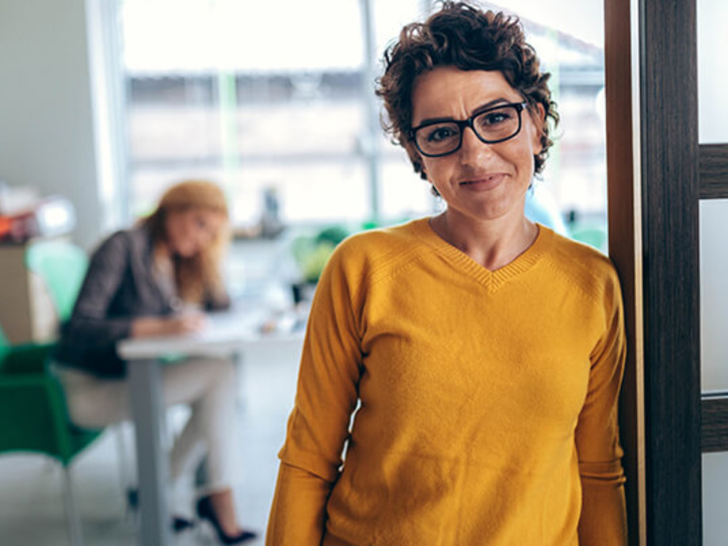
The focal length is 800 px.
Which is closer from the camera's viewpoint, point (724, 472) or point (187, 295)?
point (724, 472)

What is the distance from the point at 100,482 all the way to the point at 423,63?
285 cm

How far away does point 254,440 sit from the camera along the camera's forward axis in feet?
12.2

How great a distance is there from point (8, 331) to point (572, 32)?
3810mm

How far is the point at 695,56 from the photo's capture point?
98 cm

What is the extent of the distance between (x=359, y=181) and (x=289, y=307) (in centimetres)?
276

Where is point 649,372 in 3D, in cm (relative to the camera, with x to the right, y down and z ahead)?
(36, 12, 101)

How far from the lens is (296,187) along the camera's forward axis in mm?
5593

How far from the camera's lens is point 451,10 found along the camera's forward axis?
0.98 metres

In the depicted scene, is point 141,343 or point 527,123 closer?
point 527,123

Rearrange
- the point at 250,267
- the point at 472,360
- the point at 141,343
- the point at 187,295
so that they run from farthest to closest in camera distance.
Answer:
the point at 250,267 → the point at 187,295 → the point at 141,343 → the point at 472,360

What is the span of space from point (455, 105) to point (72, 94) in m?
4.53

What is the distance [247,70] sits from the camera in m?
5.47

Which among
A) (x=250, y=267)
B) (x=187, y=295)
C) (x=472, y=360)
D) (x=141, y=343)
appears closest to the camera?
(x=472, y=360)

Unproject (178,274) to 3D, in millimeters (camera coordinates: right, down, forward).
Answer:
(-689, 6, 2979)

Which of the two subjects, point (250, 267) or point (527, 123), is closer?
point (527, 123)

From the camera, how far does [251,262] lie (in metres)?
5.20

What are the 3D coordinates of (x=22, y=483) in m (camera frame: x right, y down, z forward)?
(-1.40, 0.86, 3.28)

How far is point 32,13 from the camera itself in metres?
4.88

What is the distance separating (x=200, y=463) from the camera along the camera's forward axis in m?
3.06

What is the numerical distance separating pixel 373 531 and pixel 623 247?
0.48 m

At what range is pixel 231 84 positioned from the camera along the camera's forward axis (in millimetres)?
5498

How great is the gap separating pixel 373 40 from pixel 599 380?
4560 millimetres
